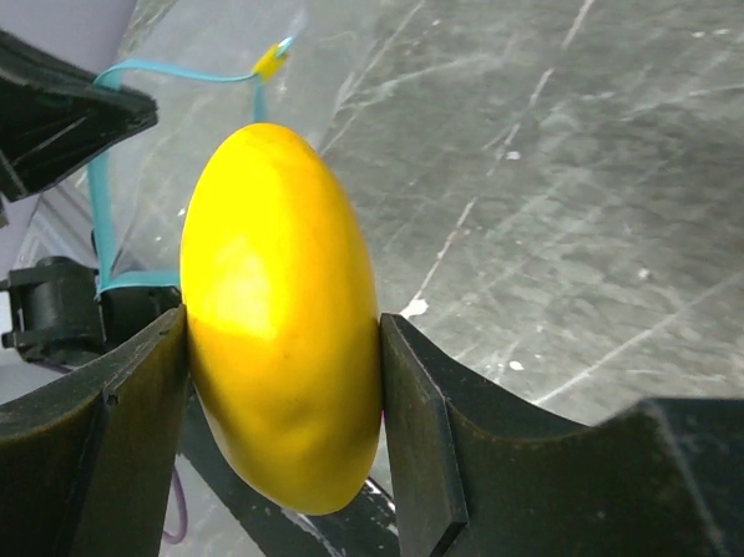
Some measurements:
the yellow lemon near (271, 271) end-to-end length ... 10.5 centimeters
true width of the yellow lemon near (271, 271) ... 4.7 centimeters
